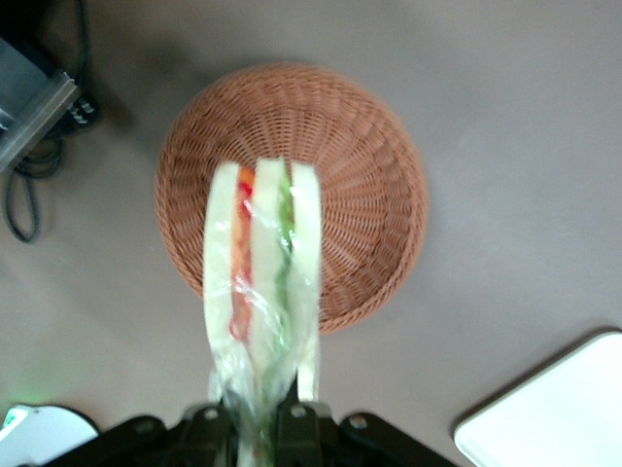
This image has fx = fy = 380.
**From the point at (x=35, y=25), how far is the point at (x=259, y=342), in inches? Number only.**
19

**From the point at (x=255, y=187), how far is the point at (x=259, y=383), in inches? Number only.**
3

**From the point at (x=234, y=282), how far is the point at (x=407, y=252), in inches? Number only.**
11

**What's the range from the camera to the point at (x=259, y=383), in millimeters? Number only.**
139

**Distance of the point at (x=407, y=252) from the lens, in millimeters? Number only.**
394

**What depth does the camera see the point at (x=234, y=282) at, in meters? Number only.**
0.16

